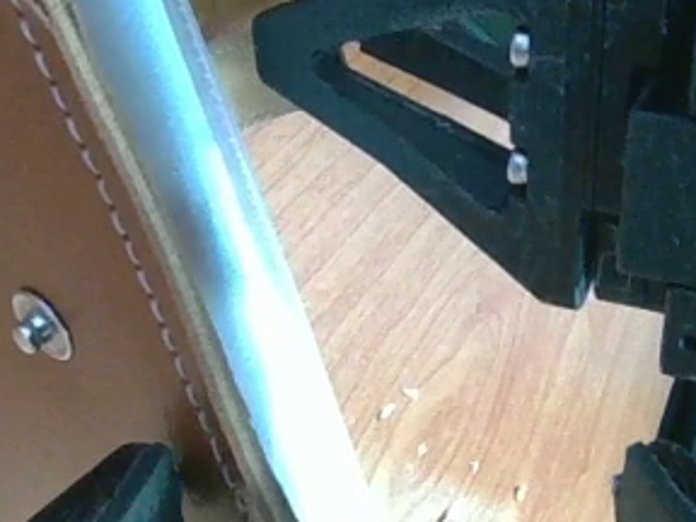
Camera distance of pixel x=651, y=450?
90 mm
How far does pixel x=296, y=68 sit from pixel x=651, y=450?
114 mm
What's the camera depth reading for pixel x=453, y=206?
169 mm
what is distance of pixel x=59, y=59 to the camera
81 mm
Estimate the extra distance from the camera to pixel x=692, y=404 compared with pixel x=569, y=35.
336 mm
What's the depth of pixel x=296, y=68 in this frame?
182 mm
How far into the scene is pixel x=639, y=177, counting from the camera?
128 mm
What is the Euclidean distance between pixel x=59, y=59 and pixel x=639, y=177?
81 mm
